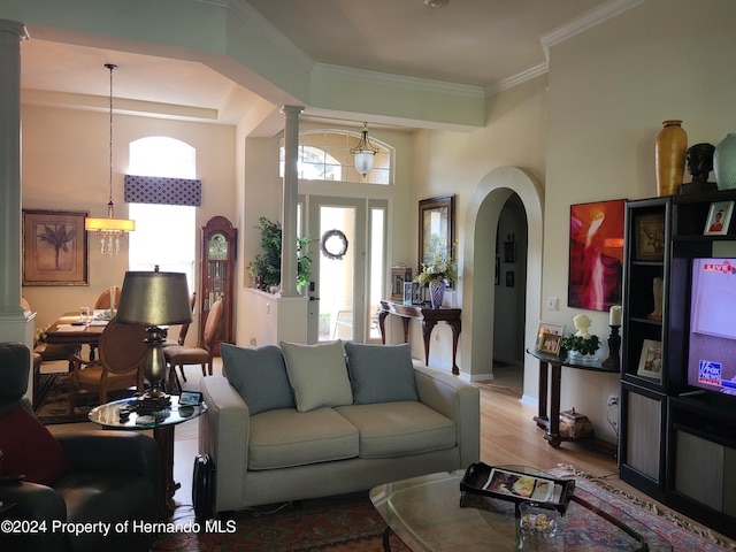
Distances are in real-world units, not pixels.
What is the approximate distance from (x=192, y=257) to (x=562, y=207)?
5.14 meters

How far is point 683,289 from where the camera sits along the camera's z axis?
338 centimetres

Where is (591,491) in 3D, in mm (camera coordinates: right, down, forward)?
(1412, 1361, 3529)

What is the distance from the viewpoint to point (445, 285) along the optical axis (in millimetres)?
7055

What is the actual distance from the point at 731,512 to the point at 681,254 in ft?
4.72

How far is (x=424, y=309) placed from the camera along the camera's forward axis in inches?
266

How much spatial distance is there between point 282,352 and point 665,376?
239 cm

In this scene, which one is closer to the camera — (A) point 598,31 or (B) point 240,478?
(B) point 240,478

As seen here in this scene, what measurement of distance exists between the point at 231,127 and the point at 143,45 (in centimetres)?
396

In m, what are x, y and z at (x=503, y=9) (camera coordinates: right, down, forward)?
(1.05, -2.06, 4.34)

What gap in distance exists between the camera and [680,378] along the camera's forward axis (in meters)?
3.37

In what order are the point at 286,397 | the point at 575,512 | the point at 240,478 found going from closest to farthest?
the point at 575,512 < the point at 240,478 < the point at 286,397

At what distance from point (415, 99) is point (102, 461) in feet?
15.9

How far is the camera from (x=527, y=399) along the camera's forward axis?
561cm

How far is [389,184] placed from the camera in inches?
321

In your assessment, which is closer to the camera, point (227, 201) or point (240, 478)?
point (240, 478)

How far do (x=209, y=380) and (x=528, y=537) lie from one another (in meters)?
2.18

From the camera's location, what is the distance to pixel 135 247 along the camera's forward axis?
7.58 m

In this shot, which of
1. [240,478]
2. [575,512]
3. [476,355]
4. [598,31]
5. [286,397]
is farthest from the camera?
[476,355]

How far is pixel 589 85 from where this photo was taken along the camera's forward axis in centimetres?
455

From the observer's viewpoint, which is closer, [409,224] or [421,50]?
[421,50]

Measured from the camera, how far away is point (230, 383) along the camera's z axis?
3469 mm

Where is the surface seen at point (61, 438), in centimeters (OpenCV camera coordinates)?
(-144, 76, 262)
